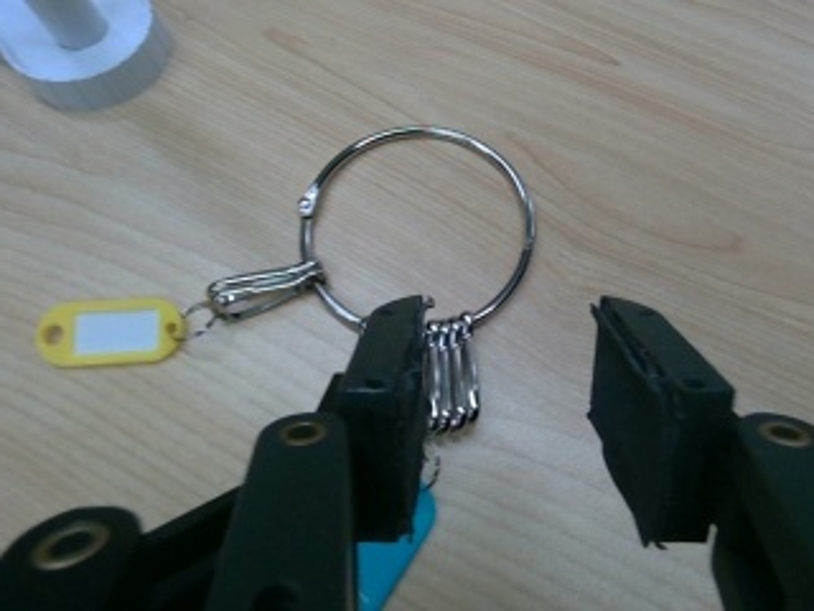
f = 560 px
How much jaw opening does the yellow tag at 110,332 require? (in cm) Just the number.
=> 2.1
How long is the yellow tag at 110,332 physically? (in cm) Just the number.
=> 4.9
